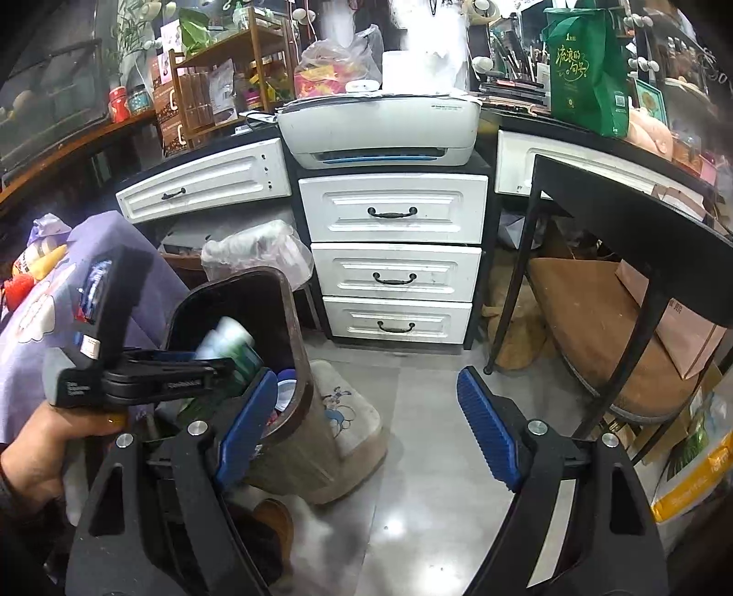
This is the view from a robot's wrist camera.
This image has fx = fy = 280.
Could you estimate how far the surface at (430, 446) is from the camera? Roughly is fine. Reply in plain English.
678 mm or so.
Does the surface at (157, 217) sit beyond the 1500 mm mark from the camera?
nope
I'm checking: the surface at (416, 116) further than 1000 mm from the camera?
nope
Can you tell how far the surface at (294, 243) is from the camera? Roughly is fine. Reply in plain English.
Approximately 697 mm.
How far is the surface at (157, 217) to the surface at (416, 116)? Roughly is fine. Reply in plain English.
Straight line: 858 mm.
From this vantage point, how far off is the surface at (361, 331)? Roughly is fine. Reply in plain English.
Approximately 892 mm.
